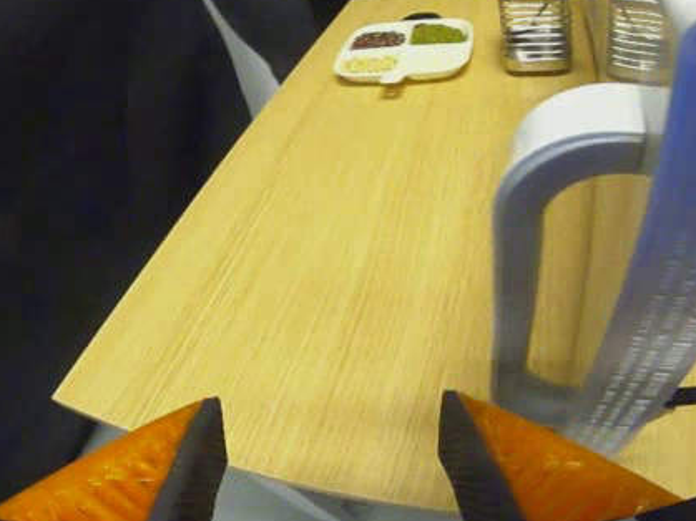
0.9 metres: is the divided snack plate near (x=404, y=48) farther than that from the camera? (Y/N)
N
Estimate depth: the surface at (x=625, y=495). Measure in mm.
~90 millimetres
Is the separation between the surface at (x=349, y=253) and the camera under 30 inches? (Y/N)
Y
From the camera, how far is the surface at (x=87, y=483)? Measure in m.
~0.098 metres
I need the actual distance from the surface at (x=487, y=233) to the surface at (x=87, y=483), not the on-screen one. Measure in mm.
~313 millimetres
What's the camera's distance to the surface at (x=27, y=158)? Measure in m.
~0.621 metres
